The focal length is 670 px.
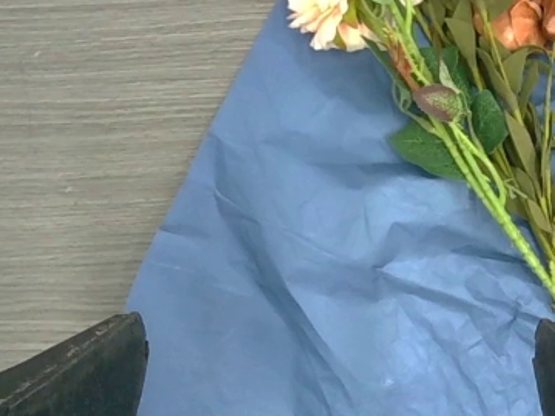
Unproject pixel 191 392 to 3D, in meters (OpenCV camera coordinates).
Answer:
(-0.043, 0.095, 0.342)

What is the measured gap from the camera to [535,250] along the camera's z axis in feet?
1.166

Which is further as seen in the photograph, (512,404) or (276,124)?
(276,124)

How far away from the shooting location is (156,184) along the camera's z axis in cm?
39.0

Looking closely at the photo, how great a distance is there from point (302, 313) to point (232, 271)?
1.77 inches

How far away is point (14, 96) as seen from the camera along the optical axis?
1.342 feet

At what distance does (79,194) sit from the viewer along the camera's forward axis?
1.286ft

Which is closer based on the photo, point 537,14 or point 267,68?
point 537,14

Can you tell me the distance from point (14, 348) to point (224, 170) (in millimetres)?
150

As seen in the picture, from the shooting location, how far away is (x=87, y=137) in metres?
0.399

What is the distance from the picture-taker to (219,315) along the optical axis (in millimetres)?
349

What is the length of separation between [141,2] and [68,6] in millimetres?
43

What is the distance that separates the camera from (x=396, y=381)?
35.0 centimetres

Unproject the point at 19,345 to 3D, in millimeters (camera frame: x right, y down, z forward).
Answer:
(-139, 76, 375)

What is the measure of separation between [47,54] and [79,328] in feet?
0.535

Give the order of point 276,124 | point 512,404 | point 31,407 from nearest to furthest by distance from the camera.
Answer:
point 31,407
point 512,404
point 276,124

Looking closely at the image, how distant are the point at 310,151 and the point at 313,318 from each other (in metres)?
0.095

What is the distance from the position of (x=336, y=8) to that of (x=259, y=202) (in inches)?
4.42

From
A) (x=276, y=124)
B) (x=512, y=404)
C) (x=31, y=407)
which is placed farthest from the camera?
(x=276, y=124)

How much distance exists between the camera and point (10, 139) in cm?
40.3

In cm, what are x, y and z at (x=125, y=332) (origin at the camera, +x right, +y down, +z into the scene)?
(-3.1, 2.6, 14.1)

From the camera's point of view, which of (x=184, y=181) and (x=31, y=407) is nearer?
(x=31, y=407)

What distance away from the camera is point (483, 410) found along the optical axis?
0.344 m
